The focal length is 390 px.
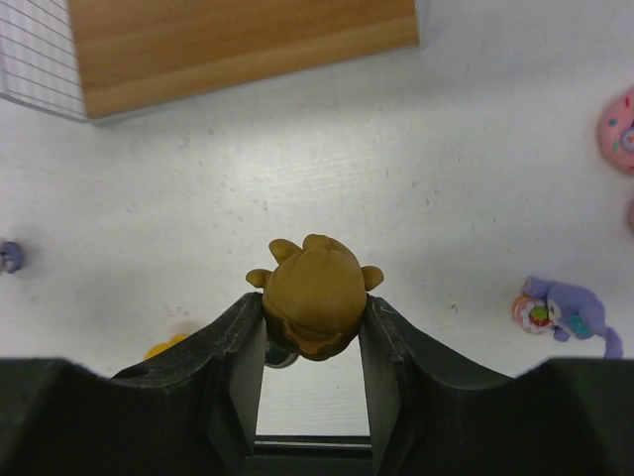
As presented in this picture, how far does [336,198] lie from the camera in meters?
0.320

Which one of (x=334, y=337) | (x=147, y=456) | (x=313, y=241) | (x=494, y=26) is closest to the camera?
(x=147, y=456)

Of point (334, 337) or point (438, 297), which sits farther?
point (438, 297)

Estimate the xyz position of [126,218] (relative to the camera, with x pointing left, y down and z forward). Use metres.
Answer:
(0.174, -0.017, 0.358)

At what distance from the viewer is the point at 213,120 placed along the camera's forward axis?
33.5cm

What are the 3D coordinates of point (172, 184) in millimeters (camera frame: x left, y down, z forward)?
(127, -46, 346)

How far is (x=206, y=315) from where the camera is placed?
0.349 m

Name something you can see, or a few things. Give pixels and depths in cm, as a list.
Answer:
- olive big-headed doll (315, 288): 13.1 cm

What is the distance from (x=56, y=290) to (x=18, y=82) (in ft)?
0.629

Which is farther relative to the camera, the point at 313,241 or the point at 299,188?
the point at 299,188

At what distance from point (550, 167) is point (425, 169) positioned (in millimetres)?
90

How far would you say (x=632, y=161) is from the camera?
0.260m

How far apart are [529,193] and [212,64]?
270mm

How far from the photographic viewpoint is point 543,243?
0.291 meters

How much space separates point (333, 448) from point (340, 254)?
0.259 m

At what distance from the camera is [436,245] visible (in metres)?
0.307

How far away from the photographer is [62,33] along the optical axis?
347 mm

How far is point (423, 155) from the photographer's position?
304 millimetres
